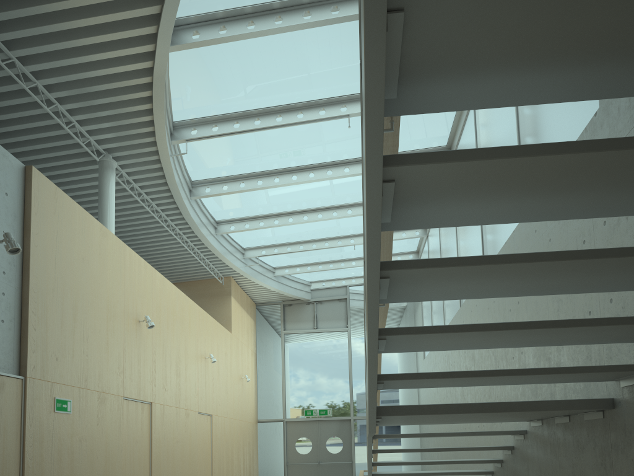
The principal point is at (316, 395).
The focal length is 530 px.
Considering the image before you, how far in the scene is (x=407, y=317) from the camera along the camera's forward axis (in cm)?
1542

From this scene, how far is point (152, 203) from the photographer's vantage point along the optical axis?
28.1 feet

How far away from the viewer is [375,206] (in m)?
1.66

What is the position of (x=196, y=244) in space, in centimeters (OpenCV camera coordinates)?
(-245, -307, 1069)

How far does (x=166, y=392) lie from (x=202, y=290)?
207 inches

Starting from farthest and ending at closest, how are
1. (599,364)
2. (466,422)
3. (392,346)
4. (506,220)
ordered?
(466,422) → (599,364) → (392,346) → (506,220)

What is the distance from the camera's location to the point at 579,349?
12.6ft

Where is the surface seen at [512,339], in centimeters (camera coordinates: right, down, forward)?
(100, -29, 268)

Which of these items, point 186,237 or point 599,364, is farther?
point 186,237

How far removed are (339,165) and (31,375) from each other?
6.20 m

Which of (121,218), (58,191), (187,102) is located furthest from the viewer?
(121,218)

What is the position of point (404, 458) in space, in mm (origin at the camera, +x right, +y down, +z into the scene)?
(2507, 1793, 15055)

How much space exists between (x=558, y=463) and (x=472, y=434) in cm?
98

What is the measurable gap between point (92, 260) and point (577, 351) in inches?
207

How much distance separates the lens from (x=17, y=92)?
227 inches

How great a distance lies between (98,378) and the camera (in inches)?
245

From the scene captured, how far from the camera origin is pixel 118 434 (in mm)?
6680

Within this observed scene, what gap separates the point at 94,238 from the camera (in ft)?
20.5

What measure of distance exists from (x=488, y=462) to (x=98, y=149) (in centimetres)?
632

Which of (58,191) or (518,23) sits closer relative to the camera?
(518,23)

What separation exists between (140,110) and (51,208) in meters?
1.77

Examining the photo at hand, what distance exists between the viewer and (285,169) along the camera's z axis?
8.89m

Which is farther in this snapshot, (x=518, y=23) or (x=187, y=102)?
(x=187, y=102)
